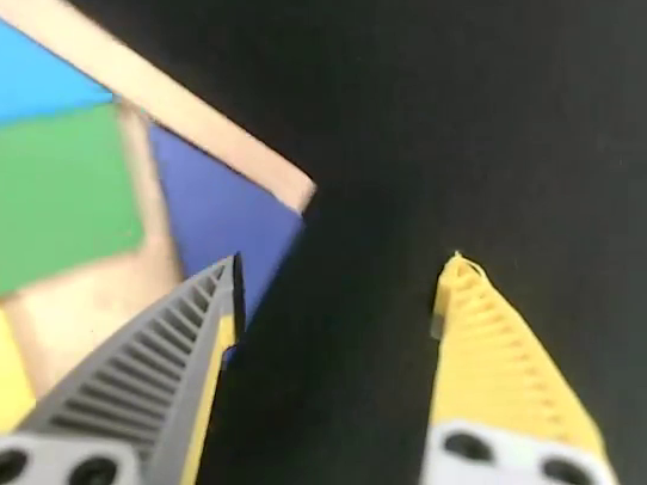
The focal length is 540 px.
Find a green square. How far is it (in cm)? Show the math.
Pixel: (43, 185)
Edge pixels: (28, 121), (60, 269)
Span in pixels = √((60 - 28)² + (269 - 121)²) = 151 px
Physical span ≈ 3.5 cm
Depth = focal length · physical span / span in pixels = 540 · 3.5 / 151 = 12.5 cm
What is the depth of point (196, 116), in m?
0.14
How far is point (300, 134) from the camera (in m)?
0.16
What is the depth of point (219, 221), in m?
0.15
